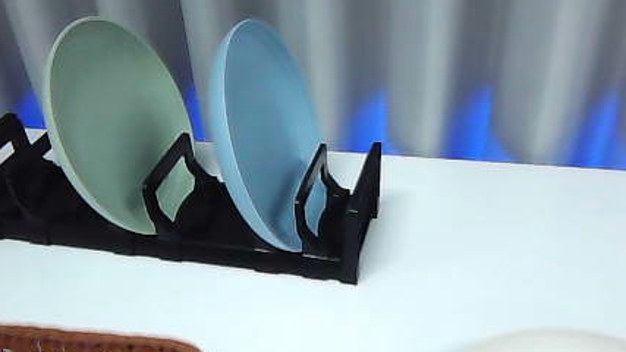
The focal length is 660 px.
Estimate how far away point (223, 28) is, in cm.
72.1
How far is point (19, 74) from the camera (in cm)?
86.7
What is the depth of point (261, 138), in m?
0.60
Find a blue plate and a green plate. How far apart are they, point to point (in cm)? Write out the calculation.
Blue plate: pixel (264, 121), depth ≈ 60.6 cm
Green plate: pixel (115, 106), depth ≈ 63.5 cm
Gap across the image ≈ 14.6 cm
Depth gap = 63.5 - 60.6 = 2.9 cm
Distance = √(gap across the image² + depth gap²) = √(14.6² + 2.9²) = 14.9 cm
